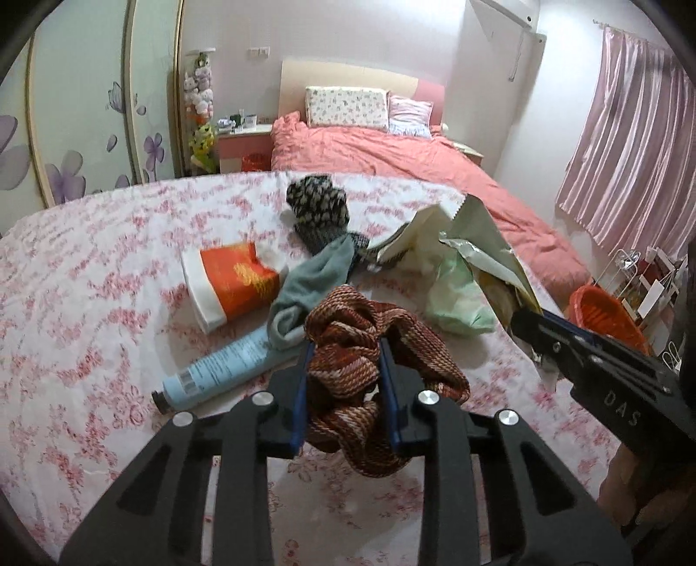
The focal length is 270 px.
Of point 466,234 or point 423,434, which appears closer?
point 423,434

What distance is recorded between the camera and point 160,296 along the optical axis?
0.21 m

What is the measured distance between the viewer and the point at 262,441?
6.3 cm

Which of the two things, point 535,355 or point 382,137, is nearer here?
point 535,355

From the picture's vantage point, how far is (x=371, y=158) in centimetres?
136.9

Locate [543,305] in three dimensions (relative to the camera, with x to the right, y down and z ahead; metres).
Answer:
(0.258, 0.028, 0.281)

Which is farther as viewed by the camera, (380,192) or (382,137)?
(382,137)

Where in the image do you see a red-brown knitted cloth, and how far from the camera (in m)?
(339, 318), 0.119 m

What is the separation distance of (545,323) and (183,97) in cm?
245.3

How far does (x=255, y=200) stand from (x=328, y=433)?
33.7cm

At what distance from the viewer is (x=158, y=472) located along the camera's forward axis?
4.3cm

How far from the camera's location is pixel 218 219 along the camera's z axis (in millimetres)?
307

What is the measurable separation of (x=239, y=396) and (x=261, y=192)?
30.5 centimetres

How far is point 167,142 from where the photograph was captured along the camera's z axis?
1.53 meters

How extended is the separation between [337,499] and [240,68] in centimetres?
245.9

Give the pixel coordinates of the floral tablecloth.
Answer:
(87, 326)

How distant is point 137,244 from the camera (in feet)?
0.83

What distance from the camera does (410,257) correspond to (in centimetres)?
24.4

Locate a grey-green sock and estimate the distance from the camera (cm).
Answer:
(312, 278), 20.5 cm

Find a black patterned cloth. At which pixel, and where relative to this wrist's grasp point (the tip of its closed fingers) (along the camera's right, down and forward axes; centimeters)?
(317, 205), offset (-3.3, -12.5, 16.4)

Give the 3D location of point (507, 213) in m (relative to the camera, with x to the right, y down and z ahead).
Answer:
(0.810, -0.357, 1.141)

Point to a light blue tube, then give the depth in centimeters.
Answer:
(231, 365), 16.2 centimeters

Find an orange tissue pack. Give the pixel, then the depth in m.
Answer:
[234, 283], 0.186 m
